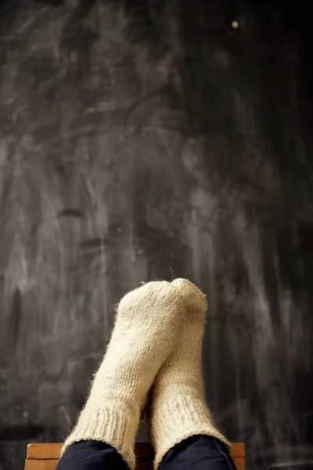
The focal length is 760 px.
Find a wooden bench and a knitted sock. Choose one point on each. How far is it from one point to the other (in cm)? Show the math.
Wooden bench: pixel (142, 452), depth ≈ 110.5 cm
Knitted sock: pixel (182, 382), depth ≈ 118.2 cm
Difference across the image ≈ 10.6 cm
Depth difference = 118.2 − 110.5 = 7.7 cm
Distance = √(difference across the image² + depth difference²) = √(10.6² + 7.7²) = 13.1 cm
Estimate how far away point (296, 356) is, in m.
1.551
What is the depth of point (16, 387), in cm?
153.3
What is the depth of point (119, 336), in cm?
126.7
